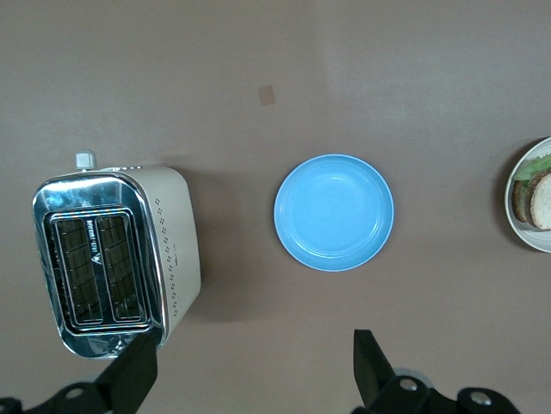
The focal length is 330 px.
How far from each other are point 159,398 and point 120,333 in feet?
1.015

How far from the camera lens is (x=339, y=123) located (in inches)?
21.80

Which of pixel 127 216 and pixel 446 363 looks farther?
pixel 446 363

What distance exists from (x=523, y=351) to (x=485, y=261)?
0.190 m

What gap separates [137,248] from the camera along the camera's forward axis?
41.5cm

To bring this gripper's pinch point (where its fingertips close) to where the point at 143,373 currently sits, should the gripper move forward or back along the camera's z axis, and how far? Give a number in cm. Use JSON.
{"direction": "back", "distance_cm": 2.8}

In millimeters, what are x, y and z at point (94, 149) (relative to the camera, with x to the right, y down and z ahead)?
(-320, -106, 577)

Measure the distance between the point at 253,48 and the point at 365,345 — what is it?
0.521m

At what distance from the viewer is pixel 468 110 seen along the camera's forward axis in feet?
1.778

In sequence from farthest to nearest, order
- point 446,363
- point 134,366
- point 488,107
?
point 446,363, point 488,107, point 134,366

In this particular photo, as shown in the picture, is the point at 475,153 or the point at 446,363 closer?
the point at 475,153

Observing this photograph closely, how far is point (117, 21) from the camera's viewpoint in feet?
1.773

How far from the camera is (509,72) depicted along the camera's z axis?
53.0 cm

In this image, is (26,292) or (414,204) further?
(26,292)

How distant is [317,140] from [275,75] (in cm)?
12.5

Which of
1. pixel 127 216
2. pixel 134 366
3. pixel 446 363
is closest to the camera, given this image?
pixel 134 366

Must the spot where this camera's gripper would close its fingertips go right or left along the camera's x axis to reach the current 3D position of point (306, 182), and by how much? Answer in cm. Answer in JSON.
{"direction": "right", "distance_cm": 5.9}

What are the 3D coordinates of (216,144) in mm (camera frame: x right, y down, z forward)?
(-105, -112, 567)

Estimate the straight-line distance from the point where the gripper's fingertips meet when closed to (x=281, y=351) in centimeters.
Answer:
50.6

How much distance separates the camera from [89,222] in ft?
1.341

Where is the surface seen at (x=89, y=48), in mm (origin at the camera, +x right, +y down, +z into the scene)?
(-314, -269, 549)

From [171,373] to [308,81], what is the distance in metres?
0.597

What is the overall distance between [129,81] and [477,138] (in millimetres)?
588

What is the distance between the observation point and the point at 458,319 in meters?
0.603

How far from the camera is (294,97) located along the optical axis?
54.9cm

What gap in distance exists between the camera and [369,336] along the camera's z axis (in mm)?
137

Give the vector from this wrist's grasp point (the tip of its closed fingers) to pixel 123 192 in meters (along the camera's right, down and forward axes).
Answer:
(-0.176, -0.084, 0.236)
